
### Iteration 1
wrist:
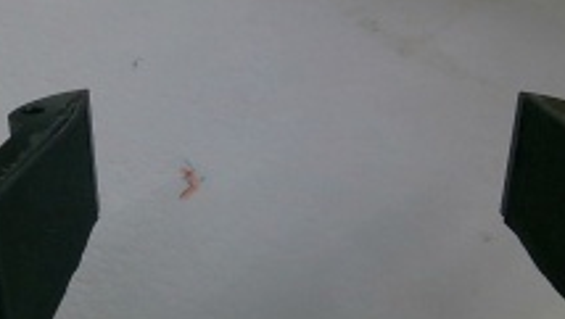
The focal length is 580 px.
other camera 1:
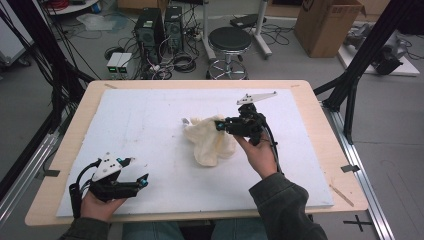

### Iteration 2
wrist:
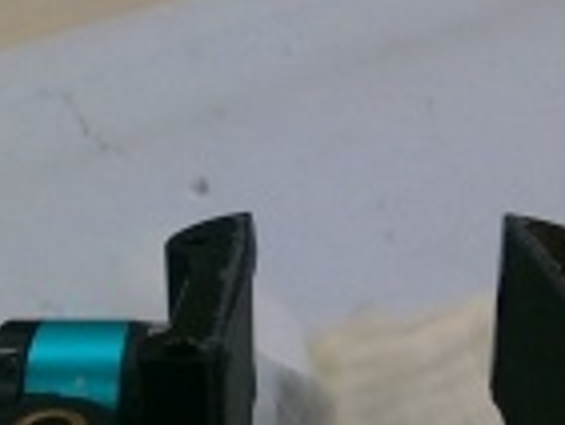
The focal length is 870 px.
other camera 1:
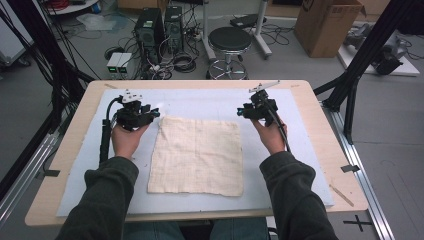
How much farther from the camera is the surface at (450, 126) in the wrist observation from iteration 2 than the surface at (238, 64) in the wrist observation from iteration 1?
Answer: 8.5cm
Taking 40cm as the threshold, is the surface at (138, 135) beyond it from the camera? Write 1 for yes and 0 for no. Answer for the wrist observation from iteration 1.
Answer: 0

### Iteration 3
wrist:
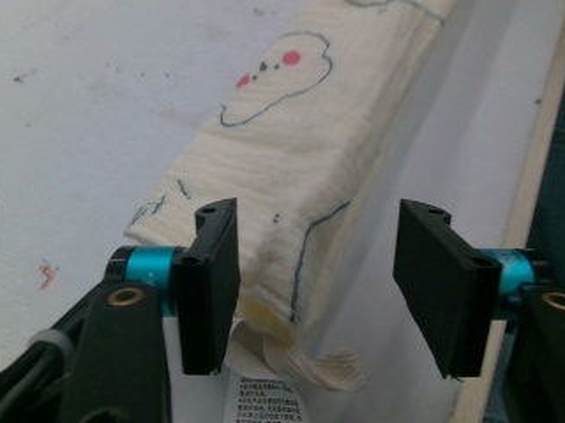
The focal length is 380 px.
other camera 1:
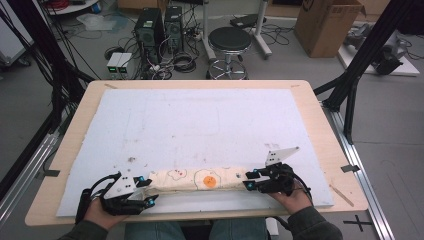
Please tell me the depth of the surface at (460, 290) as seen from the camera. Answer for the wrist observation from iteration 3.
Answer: 7.2cm
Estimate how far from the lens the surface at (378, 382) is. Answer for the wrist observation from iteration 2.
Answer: 22.1cm
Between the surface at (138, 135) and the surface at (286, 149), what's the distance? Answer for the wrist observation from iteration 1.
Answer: 4.8cm
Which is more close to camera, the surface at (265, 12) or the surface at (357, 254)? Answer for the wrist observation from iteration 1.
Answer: the surface at (357, 254)
